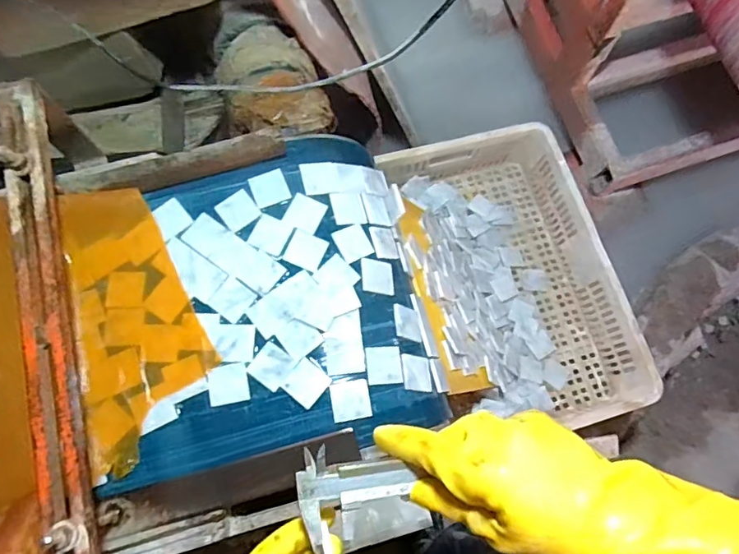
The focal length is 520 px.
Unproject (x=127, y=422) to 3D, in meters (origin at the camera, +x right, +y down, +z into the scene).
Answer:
(-0.277, 0.166, 0.603)

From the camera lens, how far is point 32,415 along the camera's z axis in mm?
516

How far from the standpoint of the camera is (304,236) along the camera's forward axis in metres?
0.672

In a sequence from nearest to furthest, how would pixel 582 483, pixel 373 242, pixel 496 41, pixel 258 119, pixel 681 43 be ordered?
pixel 582 483, pixel 373 242, pixel 258 119, pixel 681 43, pixel 496 41

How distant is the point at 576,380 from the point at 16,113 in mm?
945

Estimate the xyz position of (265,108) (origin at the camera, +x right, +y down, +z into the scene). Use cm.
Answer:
(-15.3, -24.7, 77.1)

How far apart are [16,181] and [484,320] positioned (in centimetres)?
70.3

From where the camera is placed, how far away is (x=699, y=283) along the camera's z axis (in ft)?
3.848

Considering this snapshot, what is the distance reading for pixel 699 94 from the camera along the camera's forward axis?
1228 millimetres

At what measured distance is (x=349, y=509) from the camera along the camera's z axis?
344mm

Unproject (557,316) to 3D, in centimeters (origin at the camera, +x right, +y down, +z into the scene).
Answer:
(36.4, 7.5, 100.3)

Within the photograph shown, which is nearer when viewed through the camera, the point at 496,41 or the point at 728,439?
the point at 728,439

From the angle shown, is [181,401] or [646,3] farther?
[646,3]

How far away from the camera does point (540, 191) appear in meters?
1.051

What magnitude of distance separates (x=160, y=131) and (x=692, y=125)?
1.225 metres

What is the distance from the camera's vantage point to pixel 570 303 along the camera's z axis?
1.010 m

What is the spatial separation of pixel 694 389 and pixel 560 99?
2.452 ft

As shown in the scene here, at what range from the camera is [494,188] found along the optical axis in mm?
1060

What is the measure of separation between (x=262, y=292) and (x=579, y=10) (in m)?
0.921

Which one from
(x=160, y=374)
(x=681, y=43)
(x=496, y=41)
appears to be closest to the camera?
(x=160, y=374)

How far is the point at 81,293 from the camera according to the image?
2.085 ft

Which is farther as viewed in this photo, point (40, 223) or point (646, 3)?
point (646, 3)
